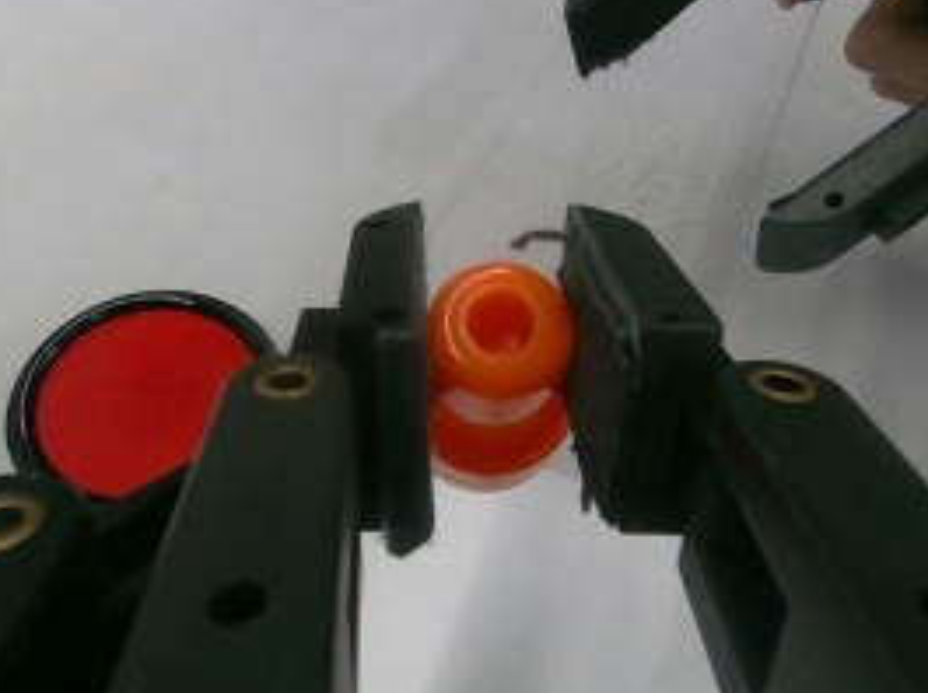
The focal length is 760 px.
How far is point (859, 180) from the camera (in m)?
0.132
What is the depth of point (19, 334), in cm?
21.2
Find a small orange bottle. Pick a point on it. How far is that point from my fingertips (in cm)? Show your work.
Where the fingertips would meet: pixel (475, 310), depth ≈ 10.8 cm
Small orange bottle: pixel (499, 323), depth ≈ 10.7 cm
Forward = object depth - fingertip depth = 10.7 - 10.8 = -0.1 cm
Right of the fingertips ≈ 0.3 cm
Down from the fingertips ≈ 0.2 cm
Straight-line distance = √(forward² + right² + down²) = √((-0.1)² + 0.3² + 0.2²) = 0.4 cm
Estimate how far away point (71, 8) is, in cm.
29.4
